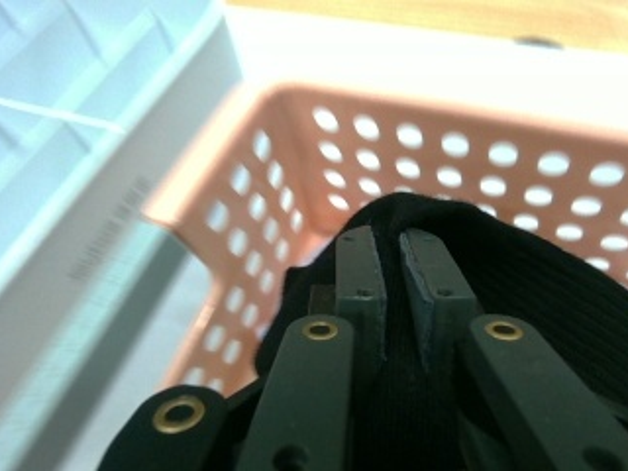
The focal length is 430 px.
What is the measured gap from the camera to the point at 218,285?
0.473ft

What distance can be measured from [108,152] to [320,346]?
113 mm

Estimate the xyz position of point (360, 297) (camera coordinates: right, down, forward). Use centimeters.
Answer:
(0.9, 1.1, 7.9)

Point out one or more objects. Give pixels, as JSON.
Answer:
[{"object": "black cloth", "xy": [562, 295]}]

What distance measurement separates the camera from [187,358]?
0.446 ft

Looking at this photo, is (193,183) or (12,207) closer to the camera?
(193,183)

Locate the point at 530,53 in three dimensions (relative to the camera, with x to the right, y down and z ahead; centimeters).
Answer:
(13.2, -11.0, 24.8)

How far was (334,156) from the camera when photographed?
16.2cm

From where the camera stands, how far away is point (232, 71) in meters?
0.20

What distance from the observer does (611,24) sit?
10.81 inches

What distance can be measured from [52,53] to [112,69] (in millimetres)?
63

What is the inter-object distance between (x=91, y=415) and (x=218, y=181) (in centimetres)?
7.0

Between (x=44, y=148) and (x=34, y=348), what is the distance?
0.302 ft

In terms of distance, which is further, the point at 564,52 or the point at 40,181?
the point at 564,52

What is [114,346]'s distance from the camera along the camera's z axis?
4.34 inches

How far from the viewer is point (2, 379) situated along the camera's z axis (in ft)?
0.44

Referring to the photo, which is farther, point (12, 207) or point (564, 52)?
point (564, 52)

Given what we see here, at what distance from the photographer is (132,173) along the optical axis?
0.516 feet
